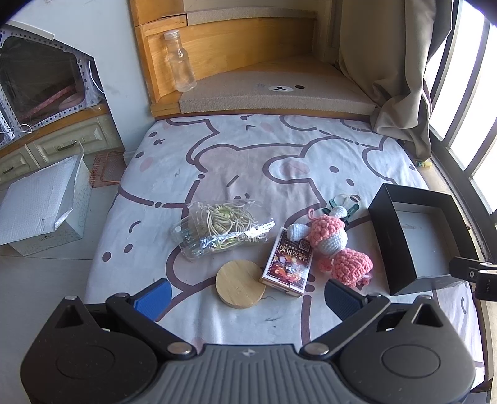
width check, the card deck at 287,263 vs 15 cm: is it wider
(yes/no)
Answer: no
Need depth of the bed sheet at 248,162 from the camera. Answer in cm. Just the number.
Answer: 45.6
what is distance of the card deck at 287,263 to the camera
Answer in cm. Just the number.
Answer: 30.5
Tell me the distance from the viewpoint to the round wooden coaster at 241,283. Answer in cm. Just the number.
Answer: 30.1
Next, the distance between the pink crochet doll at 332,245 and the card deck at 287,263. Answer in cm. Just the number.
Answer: 6.5
